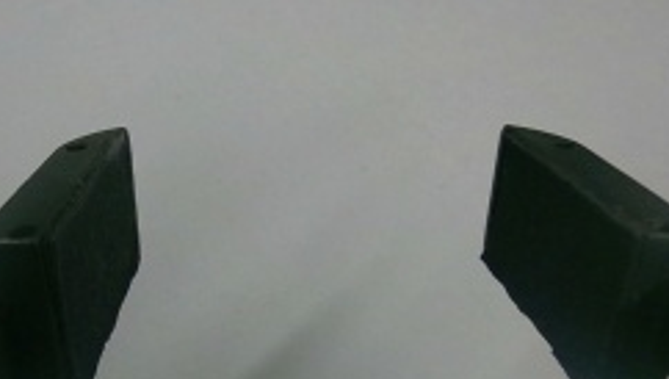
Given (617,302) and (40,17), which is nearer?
(617,302)

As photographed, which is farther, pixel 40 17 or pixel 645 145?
pixel 645 145

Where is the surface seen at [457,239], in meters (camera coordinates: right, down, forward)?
(0.037, 0.015, 0.186)

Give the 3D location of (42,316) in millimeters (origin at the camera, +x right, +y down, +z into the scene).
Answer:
(-36, 16, 70)

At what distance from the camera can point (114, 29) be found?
0.664 ft

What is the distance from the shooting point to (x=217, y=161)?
0.595ft

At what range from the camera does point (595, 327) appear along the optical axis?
84mm

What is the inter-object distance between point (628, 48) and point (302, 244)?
0.173 metres

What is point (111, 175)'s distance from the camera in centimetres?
9.1

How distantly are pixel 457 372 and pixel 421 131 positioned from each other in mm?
82

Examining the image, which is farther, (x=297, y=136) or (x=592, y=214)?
(x=297, y=136)

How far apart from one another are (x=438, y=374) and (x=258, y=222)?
64 millimetres

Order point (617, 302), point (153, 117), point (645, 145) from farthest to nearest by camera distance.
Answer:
point (645, 145), point (153, 117), point (617, 302)

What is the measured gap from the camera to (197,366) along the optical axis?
14.6 cm

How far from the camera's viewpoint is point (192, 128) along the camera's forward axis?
0.186m

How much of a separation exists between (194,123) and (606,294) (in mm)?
137

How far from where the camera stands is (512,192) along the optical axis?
0.102 meters

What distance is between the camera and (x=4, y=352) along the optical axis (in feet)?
0.231

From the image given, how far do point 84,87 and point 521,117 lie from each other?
0.151m

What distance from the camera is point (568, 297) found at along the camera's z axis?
0.090 m

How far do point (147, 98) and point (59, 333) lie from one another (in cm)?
12.9

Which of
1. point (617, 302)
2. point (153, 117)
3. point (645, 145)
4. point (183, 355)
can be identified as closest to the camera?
point (617, 302)

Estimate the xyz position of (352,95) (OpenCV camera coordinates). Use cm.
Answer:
(0.6, -3.2, 21.0)
